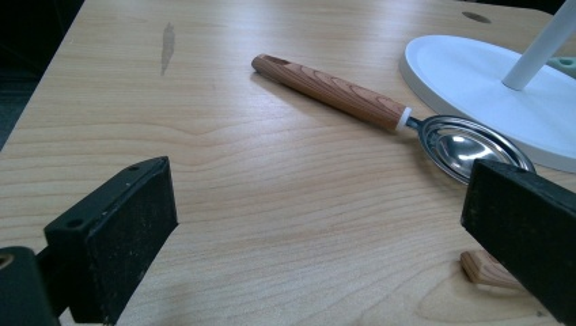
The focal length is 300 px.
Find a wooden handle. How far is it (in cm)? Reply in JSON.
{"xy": [363, 103], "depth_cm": 19.9}
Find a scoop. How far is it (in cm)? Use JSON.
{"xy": [458, 140], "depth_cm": 19.3}
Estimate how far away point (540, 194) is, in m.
0.07
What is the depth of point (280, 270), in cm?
12.4
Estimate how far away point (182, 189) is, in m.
0.14
